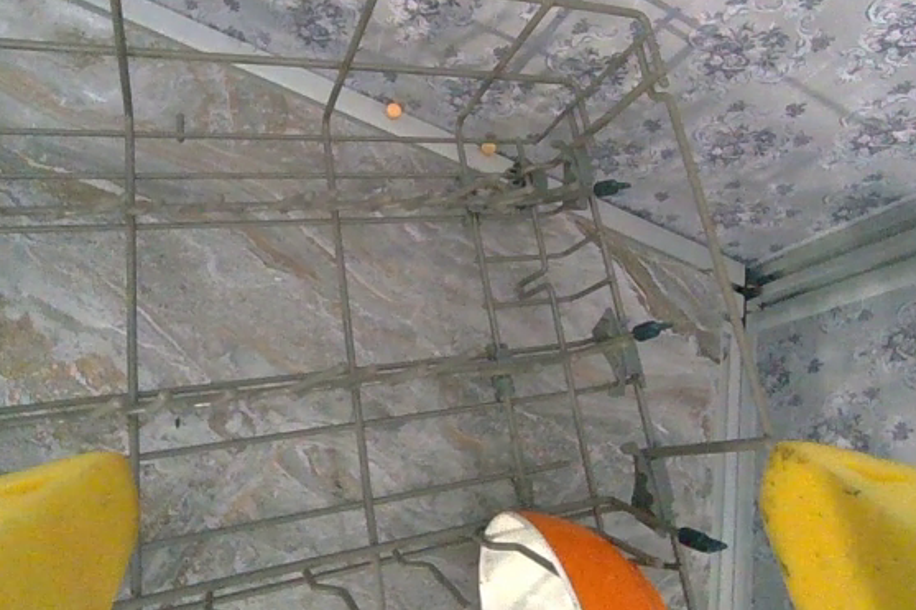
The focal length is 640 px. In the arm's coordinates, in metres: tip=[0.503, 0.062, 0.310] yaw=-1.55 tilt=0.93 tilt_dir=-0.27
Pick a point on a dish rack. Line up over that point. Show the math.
Dish rack: pixel (533, 193)
Spot straight below the gripper: (254, 522)
Offset right in the image ~ 0.153 m
Offset up in the image ~ 0.195 m
Image right, in the arm's axes = (cos(yaw), sin(yaw)) = (cos(-1.55), sin(-1.55)) = (0.021, -1.000)
Image up, in the arm's axes = (-sin(yaw), cos(yaw)) = (1.000, 0.021)
Move = offset right * image right + offset up * image up = 0.153 * (0.021, -1.000) + 0.195 * (1.000, 0.021) = (0.198, -0.149) m
Goal = tip + move = (0.503, 0.062) + (0.198, -0.149) = (0.701, -0.087) m
Length of the move = sqrt(0.198**2 + (-0.149)**2) = 0.248 m
Lined up already (within 0.02 m)? 0.248 >= 0.02, so no
